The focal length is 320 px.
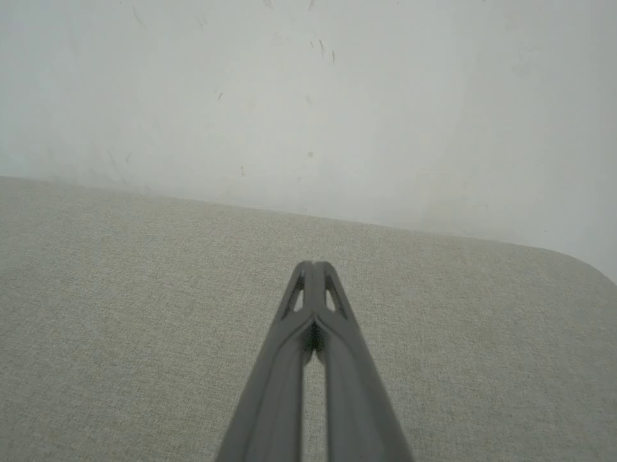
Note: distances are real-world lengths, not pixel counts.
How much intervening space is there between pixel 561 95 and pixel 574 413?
0.414m

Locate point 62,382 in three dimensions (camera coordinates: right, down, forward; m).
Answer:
(-0.174, 0.107, 0.215)

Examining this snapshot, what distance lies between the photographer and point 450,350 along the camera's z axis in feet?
0.827

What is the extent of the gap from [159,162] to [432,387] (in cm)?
59.5

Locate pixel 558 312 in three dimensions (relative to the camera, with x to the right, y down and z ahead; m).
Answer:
(0.252, 0.081, 0.300)

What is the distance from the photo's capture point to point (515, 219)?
52.5cm

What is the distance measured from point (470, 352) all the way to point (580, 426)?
3.34 inches

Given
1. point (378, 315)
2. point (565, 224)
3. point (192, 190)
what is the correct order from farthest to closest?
point (192, 190) → point (565, 224) → point (378, 315)

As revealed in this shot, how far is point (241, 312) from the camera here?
0.908 ft

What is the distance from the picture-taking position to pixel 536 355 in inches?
9.84

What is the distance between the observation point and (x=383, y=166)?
20.82 inches

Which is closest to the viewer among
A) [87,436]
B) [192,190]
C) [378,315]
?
[87,436]

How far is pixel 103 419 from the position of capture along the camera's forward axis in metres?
0.196

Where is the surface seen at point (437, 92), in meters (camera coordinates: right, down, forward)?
(0.184, -0.198, 0.458)

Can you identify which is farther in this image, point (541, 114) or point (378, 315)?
point (541, 114)

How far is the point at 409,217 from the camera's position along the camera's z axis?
0.566 metres

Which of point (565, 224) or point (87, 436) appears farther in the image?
point (565, 224)

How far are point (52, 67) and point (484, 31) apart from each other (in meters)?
0.684

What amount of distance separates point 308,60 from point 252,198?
255 mm

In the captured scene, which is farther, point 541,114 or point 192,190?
point 192,190

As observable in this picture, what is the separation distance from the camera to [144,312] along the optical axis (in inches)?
10.68

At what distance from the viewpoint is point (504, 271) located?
0.356 meters

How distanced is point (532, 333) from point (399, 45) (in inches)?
15.44
